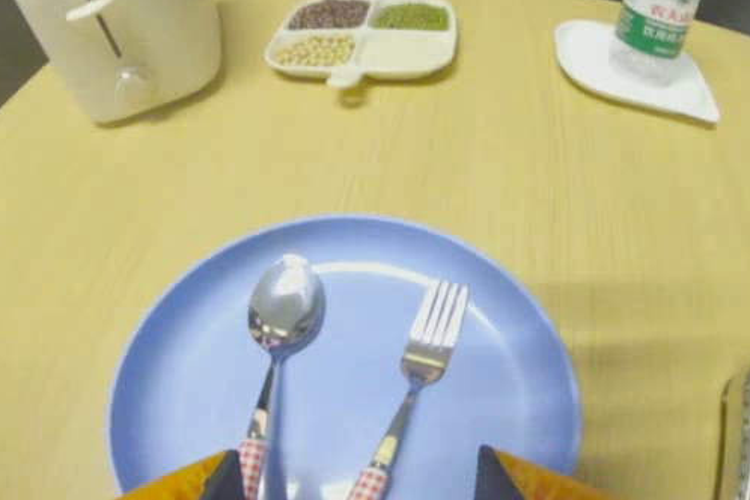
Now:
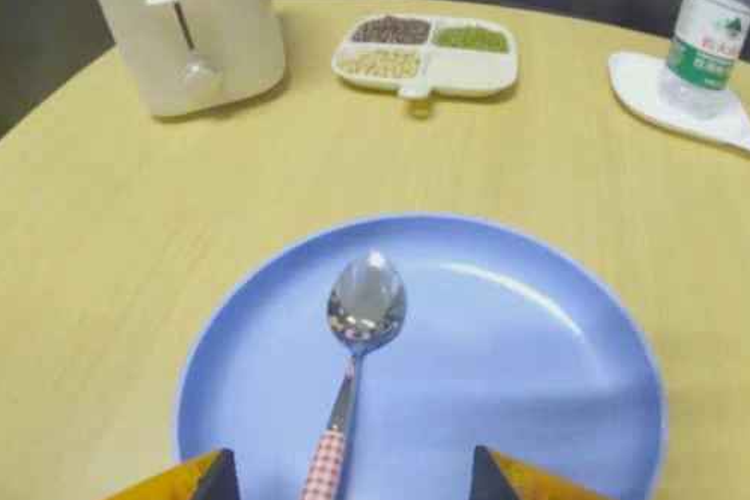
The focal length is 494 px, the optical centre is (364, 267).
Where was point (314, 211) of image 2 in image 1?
[242, 211]
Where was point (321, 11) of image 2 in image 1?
out of view
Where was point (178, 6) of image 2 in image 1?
[100, 17]
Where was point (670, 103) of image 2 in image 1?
[621, 72]
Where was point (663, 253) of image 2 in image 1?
[602, 237]
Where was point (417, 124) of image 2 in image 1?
[350, 111]
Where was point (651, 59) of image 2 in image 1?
[602, 27]
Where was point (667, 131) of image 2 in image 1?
[616, 104]
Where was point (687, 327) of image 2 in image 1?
[625, 316]
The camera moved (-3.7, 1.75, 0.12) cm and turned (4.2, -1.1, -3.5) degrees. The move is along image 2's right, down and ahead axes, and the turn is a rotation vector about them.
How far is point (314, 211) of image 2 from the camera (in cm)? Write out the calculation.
Same point in image 1: (242, 211)
Lens distortion: too large to triangulate
Depth ≈ 30.2 cm
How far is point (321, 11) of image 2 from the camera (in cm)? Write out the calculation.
Same point in image 1: out of view, so can't triangulate
Depth ≈ 52.5 cm
